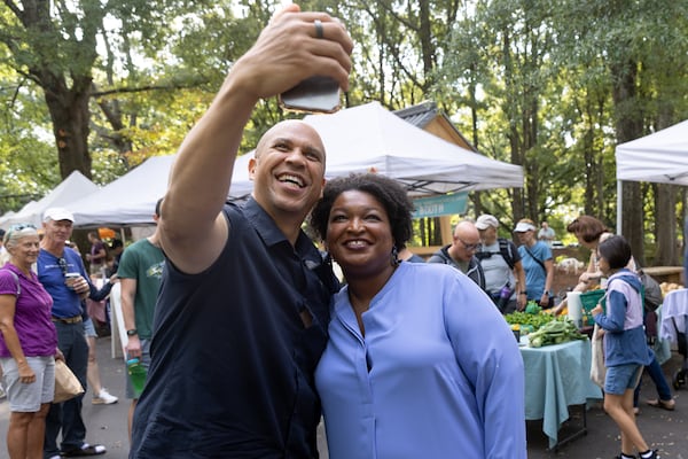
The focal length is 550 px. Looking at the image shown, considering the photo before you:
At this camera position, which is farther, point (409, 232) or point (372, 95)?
point (372, 95)

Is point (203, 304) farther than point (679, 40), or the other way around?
point (679, 40)

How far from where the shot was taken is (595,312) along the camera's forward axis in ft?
16.6

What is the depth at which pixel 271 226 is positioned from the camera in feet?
5.10

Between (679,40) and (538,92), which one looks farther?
(538,92)

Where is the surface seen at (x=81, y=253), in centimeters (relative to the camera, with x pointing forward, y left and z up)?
(1301, 620, -56)

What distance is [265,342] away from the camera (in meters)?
1.41

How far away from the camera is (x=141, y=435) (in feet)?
4.63

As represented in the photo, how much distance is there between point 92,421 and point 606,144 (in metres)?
21.1

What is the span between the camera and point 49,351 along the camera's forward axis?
4.35 metres

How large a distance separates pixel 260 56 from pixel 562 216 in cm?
3175

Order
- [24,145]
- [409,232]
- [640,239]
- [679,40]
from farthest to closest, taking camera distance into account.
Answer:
[24,145], [640,239], [679,40], [409,232]

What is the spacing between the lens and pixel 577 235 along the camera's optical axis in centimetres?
623

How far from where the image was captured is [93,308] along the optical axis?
10164mm

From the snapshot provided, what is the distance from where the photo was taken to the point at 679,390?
6.63m

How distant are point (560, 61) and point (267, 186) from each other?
7.73 metres

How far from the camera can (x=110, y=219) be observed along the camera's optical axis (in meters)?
9.21

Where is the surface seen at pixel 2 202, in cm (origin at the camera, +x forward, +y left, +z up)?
(3228, 2005, 158)

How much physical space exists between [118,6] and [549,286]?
10.1 meters

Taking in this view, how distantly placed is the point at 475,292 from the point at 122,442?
4962 millimetres

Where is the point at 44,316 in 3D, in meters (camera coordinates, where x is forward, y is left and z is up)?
(4.33, 2.36, -0.68)

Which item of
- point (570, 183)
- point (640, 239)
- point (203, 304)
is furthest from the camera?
point (570, 183)

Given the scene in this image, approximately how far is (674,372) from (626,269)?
359 centimetres
